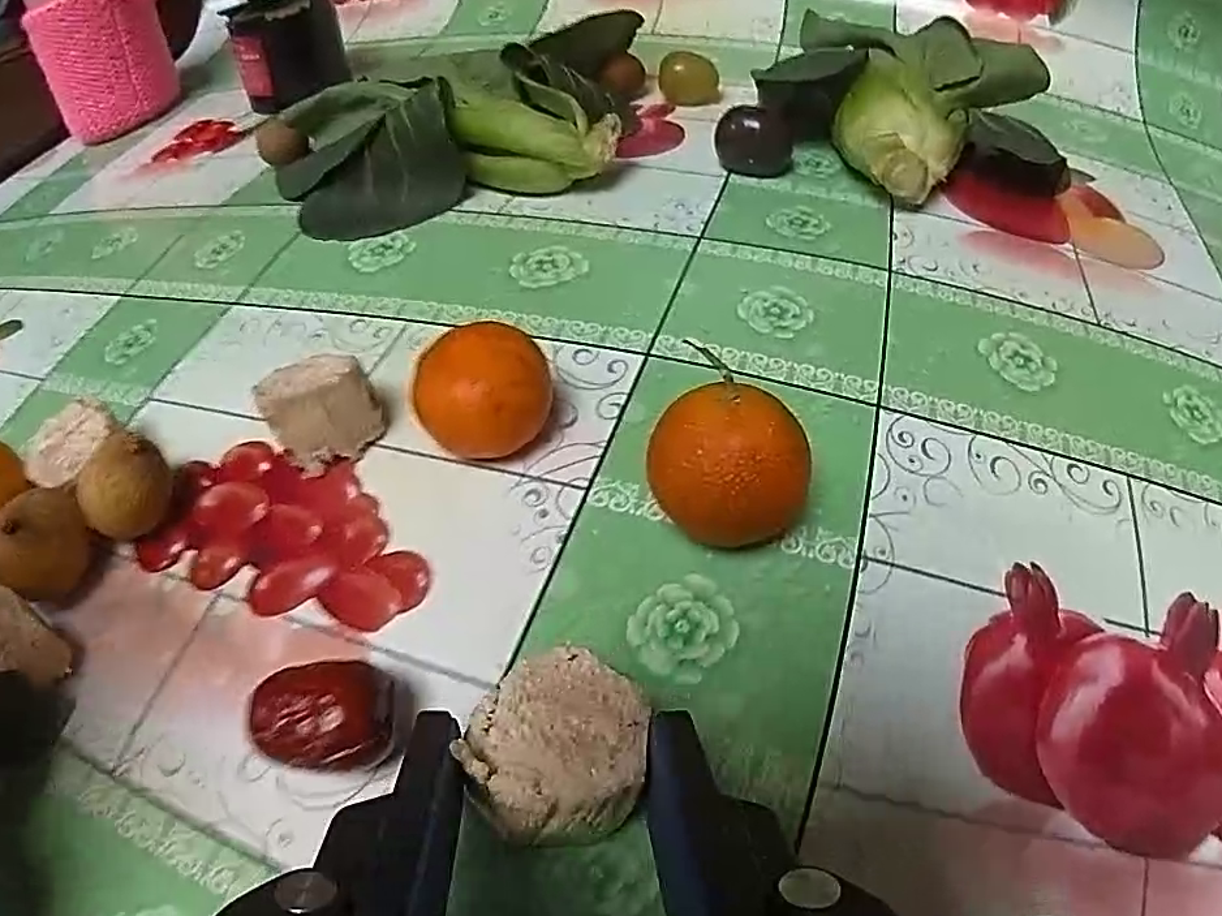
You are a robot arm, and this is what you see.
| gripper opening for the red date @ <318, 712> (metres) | 0.018 |
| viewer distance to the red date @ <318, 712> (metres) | 0.129 |
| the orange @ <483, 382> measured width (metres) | 0.031 |
